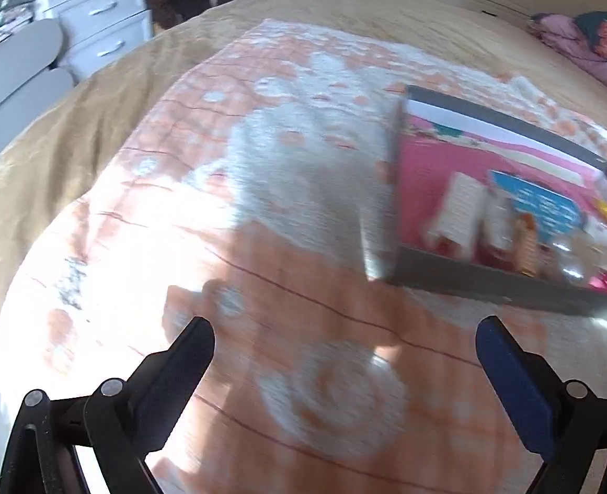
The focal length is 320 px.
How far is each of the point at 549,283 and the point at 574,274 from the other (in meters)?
0.025

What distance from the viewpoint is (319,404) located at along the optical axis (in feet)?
0.497

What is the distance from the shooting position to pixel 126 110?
0.314 metres

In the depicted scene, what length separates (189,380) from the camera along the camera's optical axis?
9.2 cm

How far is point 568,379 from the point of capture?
0.507ft

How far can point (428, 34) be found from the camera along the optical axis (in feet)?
1.985

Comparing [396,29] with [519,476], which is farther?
[396,29]

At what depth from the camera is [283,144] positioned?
0.282 m

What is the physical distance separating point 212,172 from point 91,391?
19.3 centimetres

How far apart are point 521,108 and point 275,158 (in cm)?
41.2

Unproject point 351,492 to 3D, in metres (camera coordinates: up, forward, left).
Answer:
(-0.123, 0.125, -0.019)

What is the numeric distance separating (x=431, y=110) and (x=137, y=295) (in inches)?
13.13

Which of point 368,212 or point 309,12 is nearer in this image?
point 368,212

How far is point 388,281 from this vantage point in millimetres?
201

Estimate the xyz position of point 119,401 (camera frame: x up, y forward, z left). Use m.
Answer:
(-0.038, 0.064, 0.047)

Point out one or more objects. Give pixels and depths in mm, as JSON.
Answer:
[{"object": "orange-and-white fleece blanket", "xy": [291, 317], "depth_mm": 179}, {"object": "shallow grey jewelry tray", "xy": [495, 279], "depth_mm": 171}]

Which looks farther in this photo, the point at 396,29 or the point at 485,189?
the point at 396,29

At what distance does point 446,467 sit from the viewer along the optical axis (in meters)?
0.130
